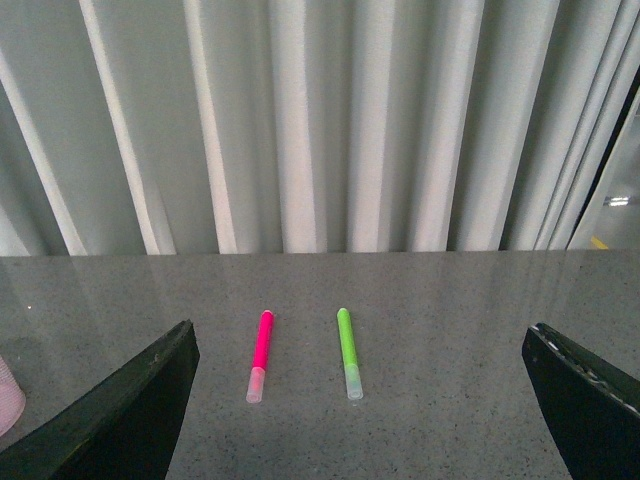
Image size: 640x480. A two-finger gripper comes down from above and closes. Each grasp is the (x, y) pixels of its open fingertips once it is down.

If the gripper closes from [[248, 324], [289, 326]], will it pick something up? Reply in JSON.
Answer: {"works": false, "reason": "off_balance"}

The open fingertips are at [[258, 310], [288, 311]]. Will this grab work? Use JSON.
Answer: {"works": false, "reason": "misses"}

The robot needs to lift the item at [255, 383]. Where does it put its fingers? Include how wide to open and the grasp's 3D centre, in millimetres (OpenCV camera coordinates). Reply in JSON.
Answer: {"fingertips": [[247, 353], [277, 353]], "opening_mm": 36, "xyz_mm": [-68, 128, 467]}

